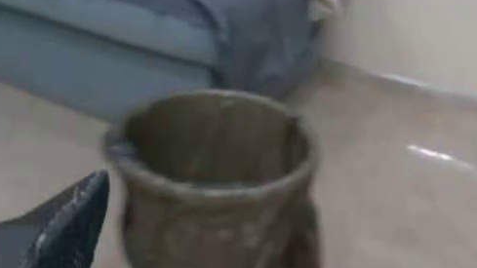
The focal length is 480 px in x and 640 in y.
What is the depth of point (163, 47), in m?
1.006
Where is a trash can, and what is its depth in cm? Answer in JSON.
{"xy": [213, 243], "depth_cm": 48.1}
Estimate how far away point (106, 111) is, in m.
1.157
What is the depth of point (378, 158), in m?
1.138
